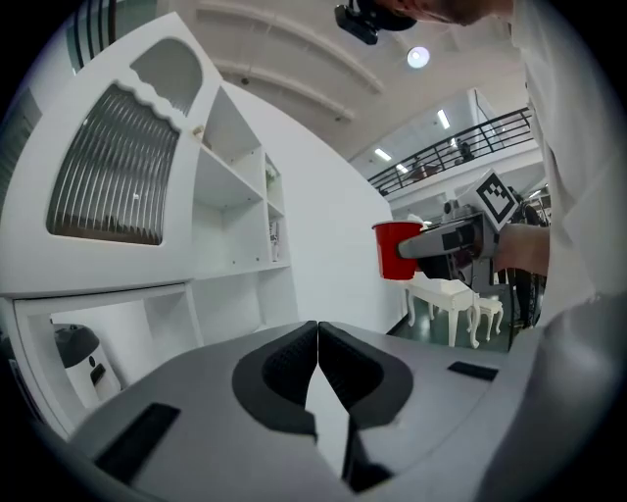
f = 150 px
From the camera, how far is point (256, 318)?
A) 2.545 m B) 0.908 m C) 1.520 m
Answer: B
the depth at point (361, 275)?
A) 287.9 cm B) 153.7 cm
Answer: B
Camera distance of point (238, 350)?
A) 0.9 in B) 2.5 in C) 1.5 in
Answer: B
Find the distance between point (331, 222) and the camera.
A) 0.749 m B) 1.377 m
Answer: B
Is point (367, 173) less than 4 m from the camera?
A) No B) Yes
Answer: A
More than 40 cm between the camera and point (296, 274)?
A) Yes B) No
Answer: A
